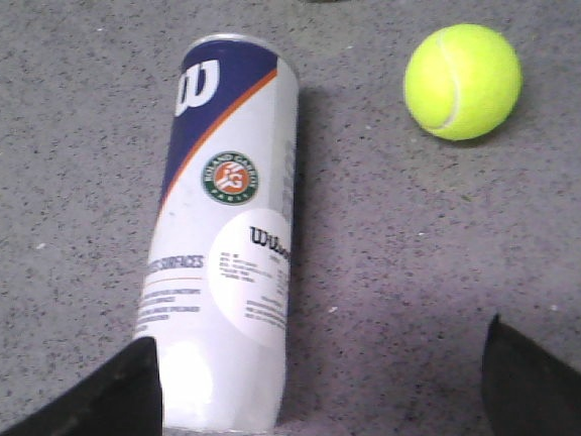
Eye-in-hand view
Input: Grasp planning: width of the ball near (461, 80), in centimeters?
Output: Somewhere near 6.3 centimeters.
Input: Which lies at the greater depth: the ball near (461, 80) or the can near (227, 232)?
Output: It's the ball.
